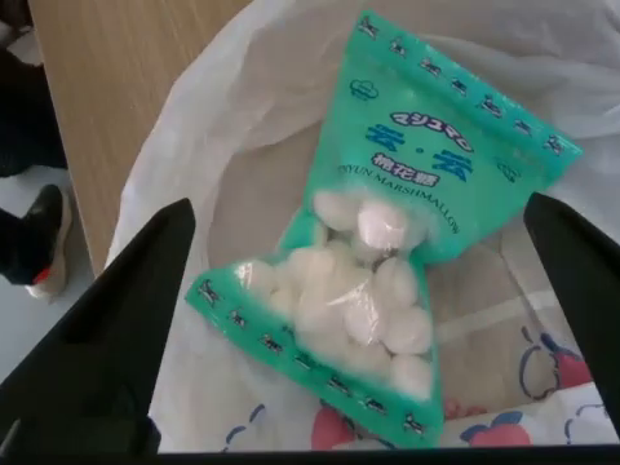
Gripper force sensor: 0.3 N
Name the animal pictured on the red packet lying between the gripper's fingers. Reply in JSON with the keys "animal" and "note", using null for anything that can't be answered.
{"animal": null, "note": "The packet between the fingers is green, not red, and the small figures along its edges are too unclear to name."}

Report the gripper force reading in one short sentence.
The gripper force sensor reads 0.3 N.

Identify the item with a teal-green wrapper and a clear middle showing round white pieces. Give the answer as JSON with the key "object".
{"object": "bag of marshmallows"}

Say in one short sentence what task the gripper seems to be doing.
The gripper seems to be picking up a packet of sweets from a plastic bag, or placing it there.

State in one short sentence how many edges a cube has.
A cube has 12 edges.

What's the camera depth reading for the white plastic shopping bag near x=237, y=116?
About 21.9 centimetres

